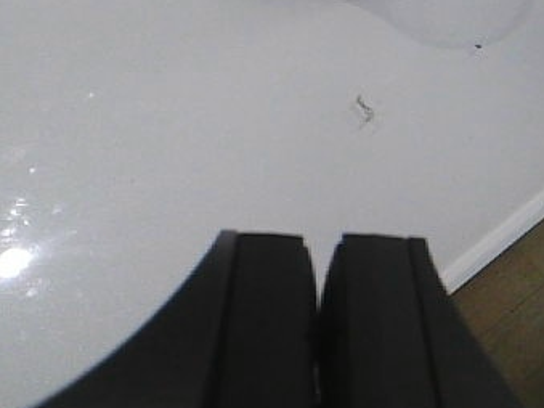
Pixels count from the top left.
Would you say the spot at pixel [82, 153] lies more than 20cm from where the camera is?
Yes.
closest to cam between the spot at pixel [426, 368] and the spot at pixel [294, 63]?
The spot at pixel [426, 368].
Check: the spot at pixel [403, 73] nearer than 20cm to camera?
No.
